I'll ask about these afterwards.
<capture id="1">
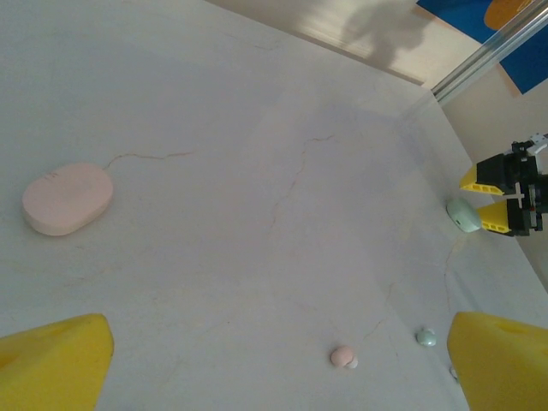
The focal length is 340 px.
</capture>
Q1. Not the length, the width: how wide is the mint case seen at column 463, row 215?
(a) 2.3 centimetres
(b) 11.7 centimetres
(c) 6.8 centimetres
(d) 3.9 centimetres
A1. (d) 3.9 centimetres

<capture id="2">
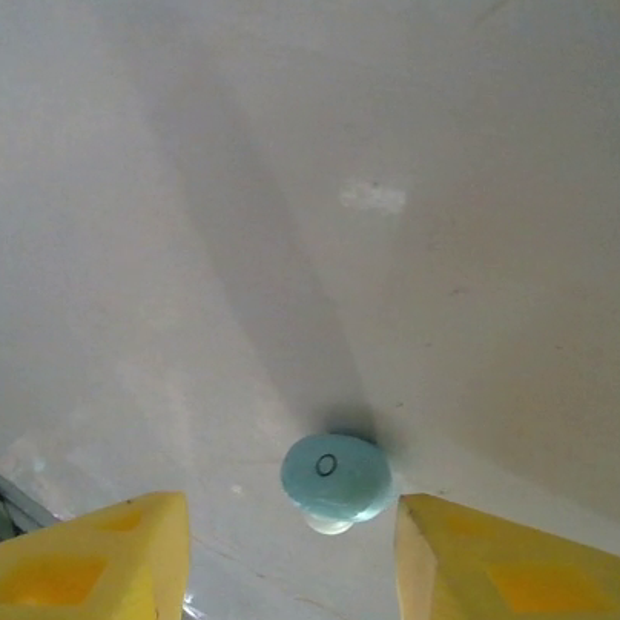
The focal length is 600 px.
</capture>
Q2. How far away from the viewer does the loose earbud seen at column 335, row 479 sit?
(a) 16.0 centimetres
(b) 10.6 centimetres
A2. (b) 10.6 centimetres

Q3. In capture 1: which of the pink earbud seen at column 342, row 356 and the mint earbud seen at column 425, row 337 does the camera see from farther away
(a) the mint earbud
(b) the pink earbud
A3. (a) the mint earbud

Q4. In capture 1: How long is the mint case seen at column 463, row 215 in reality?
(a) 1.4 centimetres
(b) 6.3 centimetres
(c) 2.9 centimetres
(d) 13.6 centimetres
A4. (b) 6.3 centimetres

